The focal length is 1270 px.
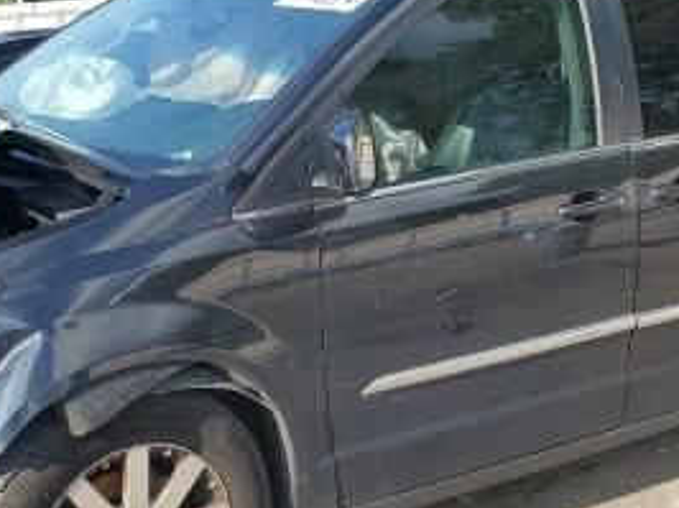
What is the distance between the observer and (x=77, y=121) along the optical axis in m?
3.88

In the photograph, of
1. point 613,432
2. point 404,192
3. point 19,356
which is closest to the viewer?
point 19,356

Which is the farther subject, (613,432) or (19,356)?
(613,432)

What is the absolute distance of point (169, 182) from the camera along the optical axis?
3267 millimetres

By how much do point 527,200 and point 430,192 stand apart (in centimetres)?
36

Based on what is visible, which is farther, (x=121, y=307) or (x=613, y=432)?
(x=613, y=432)

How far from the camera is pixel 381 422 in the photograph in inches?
140

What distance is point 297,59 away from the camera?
3.56m

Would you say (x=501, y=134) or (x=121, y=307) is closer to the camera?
(x=121, y=307)

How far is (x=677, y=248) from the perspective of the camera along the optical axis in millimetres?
4181

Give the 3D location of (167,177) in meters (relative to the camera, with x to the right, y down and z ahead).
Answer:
(-0.44, -0.20, 3.29)

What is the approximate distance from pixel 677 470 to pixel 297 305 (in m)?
2.18

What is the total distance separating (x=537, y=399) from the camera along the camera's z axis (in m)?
3.88

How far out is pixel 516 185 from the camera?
3.74 meters

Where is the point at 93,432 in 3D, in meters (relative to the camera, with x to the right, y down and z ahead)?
(-0.59, 0.43, 3.05)

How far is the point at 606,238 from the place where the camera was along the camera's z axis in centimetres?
396

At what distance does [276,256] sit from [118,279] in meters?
0.44

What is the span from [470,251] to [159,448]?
1069 mm

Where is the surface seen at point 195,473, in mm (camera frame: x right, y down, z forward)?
(-368, 560, 3217)

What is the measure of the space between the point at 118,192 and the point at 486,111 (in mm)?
1147

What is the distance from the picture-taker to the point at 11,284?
2976 millimetres

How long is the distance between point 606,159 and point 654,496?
136cm

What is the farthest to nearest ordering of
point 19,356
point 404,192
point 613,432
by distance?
point 613,432 → point 404,192 → point 19,356
